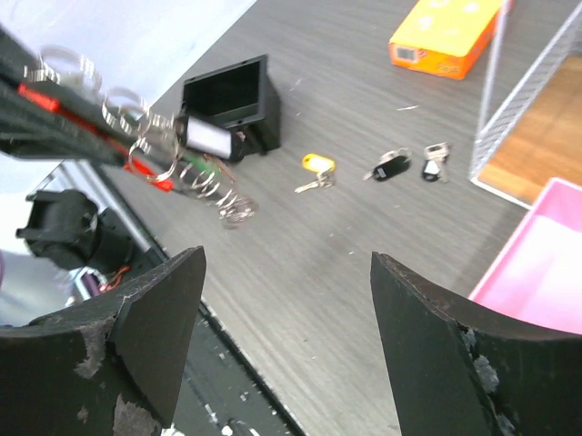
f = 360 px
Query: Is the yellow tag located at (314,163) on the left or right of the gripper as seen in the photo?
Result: To grasp the yellow tag located at (314,163), the jaws have to slide right.
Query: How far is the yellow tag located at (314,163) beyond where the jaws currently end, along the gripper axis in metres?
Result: The fingertips would come level with the yellow tag located at (314,163) after a forward move of 0.288 m.
